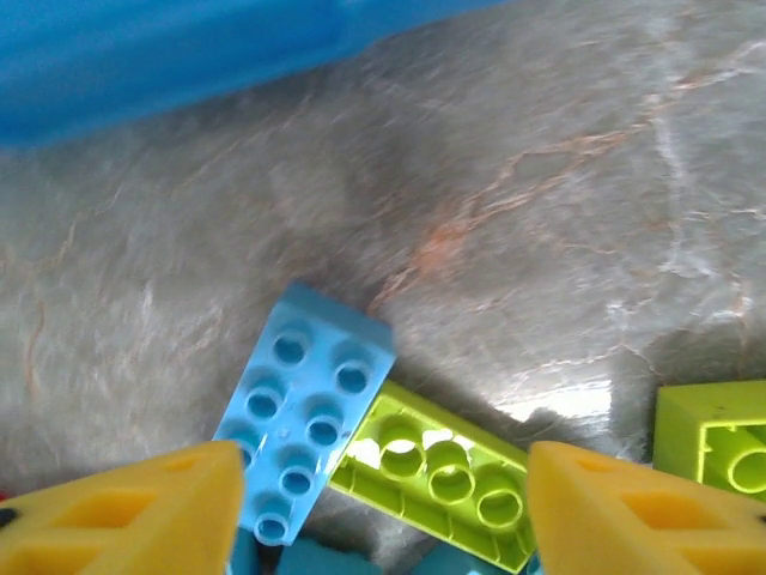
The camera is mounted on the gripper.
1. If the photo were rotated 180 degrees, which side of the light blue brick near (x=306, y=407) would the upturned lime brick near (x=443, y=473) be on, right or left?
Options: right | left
left
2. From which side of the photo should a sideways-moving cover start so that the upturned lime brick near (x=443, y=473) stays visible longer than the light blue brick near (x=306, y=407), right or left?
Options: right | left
left
